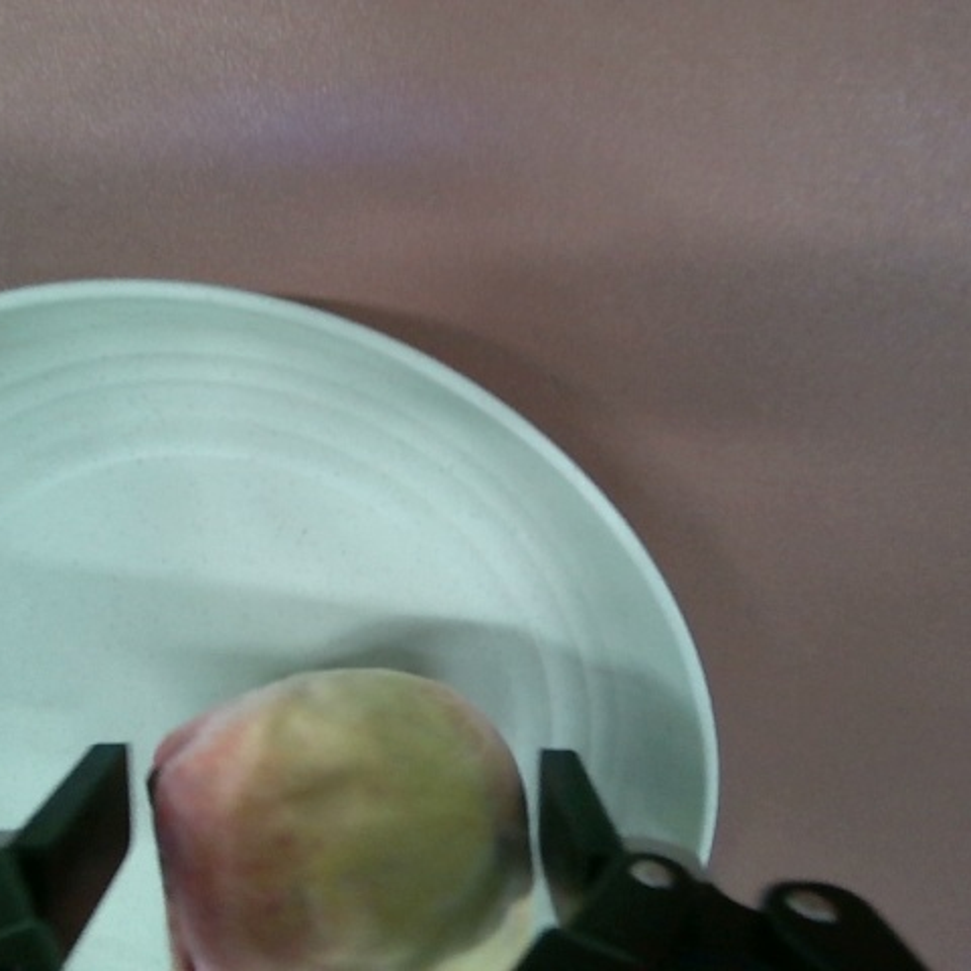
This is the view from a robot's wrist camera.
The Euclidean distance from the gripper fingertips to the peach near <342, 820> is 1 inch.
